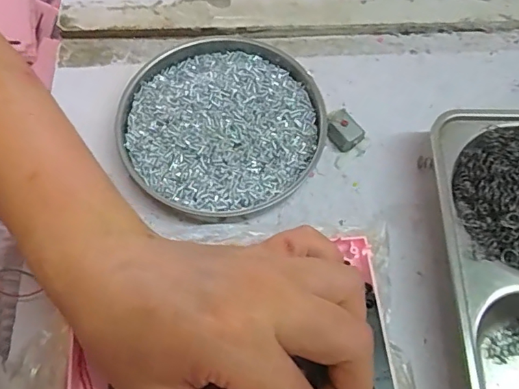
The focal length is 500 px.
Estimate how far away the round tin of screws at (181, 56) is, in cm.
34.5
